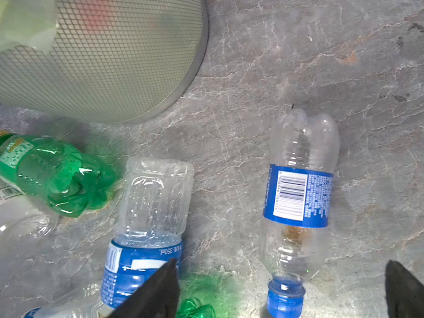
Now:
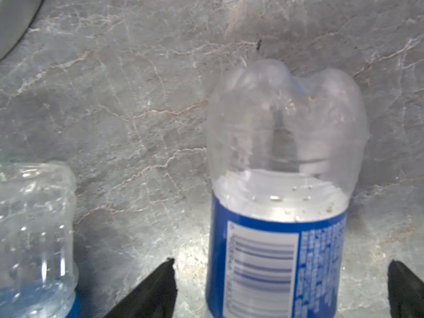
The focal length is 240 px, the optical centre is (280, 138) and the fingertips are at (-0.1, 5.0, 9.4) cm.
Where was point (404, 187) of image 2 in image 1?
[370, 181]
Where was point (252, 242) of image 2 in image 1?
[288, 178]
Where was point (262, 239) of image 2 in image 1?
[292, 176]
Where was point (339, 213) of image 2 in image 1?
[326, 172]
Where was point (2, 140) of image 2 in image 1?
[154, 150]
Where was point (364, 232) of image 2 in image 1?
[348, 207]
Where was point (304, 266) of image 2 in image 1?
[309, 190]
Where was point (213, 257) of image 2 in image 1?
[270, 190]
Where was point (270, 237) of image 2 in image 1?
[295, 175]
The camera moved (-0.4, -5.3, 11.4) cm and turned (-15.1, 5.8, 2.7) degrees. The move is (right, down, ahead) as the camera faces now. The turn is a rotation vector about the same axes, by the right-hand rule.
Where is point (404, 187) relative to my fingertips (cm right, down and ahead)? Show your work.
Match in image 1: (370, 181)
Lens distortion: small
With the camera's turn undone = (370, 181) rotated by (15.1, -5.8, -2.7) degrees = (343, 113)
Shift in y = 113 − 187 = -74 px
Pixels from centre = 113 − 138 = -25 px
Depth = (focal length × move down − pixels from centre × move ahead) / shift = (240 × (-5.3) − (-25) × 11.4) / (-74) = (-1272 − (-285)) / (-74) = -987 / (-74) = 13.3 cm
Right of the camera ≈ 6.9 cm
Down from the camera ≈ 2.5 cm
Offset = (right, down, depth) − fingertips = (6.9, 2.5, 13.3) − (-0.1, 5.0, 9.4) = (7.0, -2.5, 3.9) cm
Between the fingers? no
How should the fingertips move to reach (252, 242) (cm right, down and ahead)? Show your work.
Match in image 1: (288, 178)
Lens distortion: small
With the camera's turn undone = (288, 178) rotated by (15.1, -5.8, -2.7) degrees = (264, 114)
Shift in y = 114 − 242 = -128 px
Pixels from centre = 114 − 138 = -24 px
Depth = (focal length × move down − pixels from centre × move ahead) / shift = (240 × (-5.3) − (-24) × 11.4) / (-128) = (-1272 − (-273.6)) / (-128) = -998.4 / (-128) = 7.8 cm
Right of the camera ≈ -0.9 cm
Down from the camera ≈ 3.2 cm
Offset = (right, down, depth) − fingertips = (-0.9, 3.2, 7.8) − (-0.1, 5.0, 9.4) = (-0.8, -1.8, -1.6) cm
Between the fingers? no
